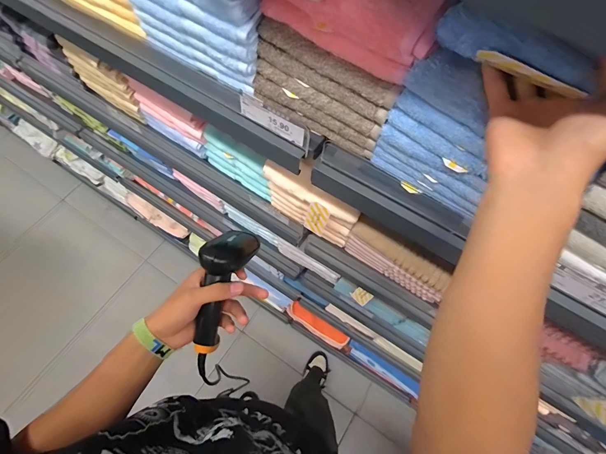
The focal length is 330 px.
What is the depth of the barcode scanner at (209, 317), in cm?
45.4
